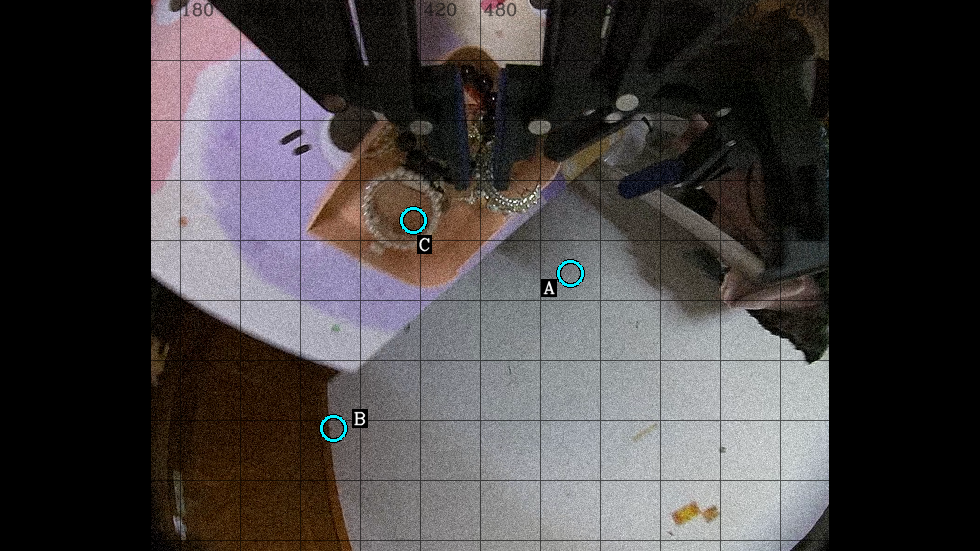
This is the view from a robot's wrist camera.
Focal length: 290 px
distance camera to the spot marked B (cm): 116.3
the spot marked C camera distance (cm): 25.2
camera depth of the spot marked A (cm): 82.9
